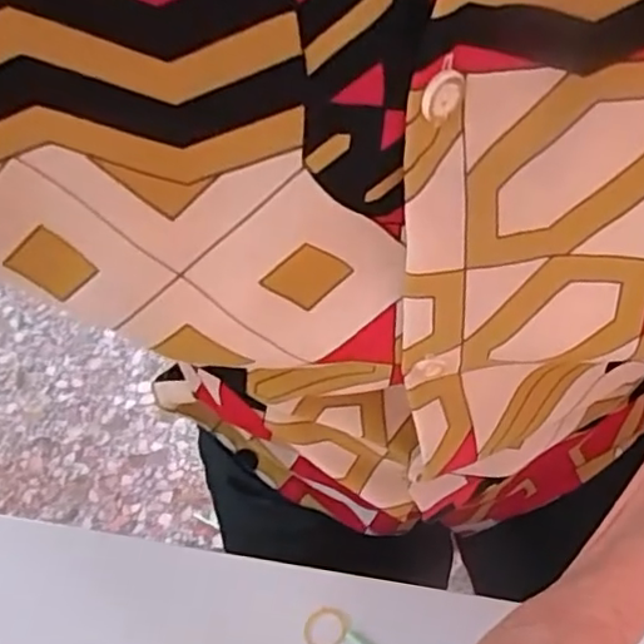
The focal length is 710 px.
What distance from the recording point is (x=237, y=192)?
0.228m

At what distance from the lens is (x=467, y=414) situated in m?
0.280

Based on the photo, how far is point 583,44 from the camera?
0.618ft

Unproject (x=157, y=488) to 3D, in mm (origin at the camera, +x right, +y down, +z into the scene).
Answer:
(-238, 250, 1073)

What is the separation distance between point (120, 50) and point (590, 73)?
0.396 feet

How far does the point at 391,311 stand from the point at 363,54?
0.080 meters

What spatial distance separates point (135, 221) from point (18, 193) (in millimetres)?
33

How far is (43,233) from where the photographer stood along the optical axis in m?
0.247

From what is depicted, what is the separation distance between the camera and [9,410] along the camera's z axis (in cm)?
116.6

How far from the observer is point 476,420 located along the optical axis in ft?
0.927

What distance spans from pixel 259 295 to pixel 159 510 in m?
0.885

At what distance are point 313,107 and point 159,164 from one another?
1.94 inches

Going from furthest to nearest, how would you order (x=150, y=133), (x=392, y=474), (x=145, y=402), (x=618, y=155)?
(x=145, y=402)
(x=392, y=474)
(x=150, y=133)
(x=618, y=155)

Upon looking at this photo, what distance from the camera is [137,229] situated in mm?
241

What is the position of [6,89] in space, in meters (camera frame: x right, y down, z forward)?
(-0.079, -0.057, 0.216)

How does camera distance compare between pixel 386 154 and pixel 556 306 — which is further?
pixel 556 306

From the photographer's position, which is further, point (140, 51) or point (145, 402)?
point (145, 402)

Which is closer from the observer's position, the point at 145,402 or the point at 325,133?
the point at 325,133

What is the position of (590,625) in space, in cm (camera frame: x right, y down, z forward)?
(8.9, 10.0, 21.2)

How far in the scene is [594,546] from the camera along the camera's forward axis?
246mm

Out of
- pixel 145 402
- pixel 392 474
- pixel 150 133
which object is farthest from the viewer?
pixel 145 402

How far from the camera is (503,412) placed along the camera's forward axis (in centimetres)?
28.3

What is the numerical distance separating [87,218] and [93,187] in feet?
0.038
